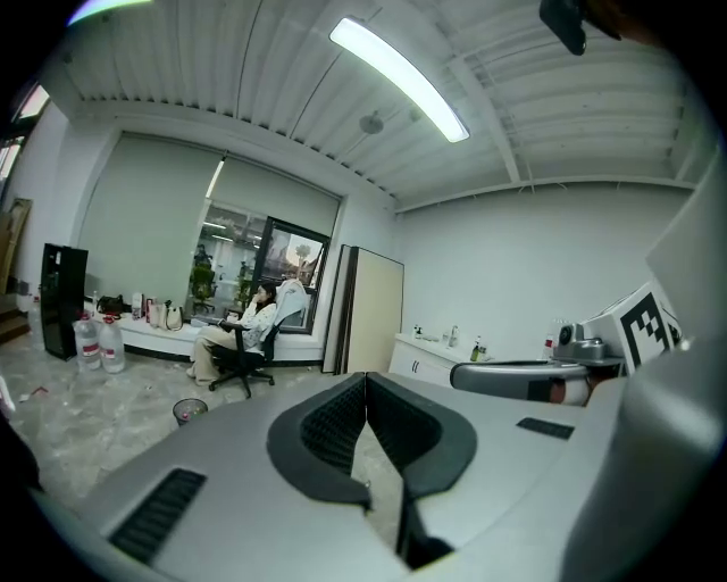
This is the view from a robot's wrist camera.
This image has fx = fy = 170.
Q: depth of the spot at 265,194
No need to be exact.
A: 1.9 meters
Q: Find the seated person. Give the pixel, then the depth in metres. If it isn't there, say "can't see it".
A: 257,321, 1.4 meters
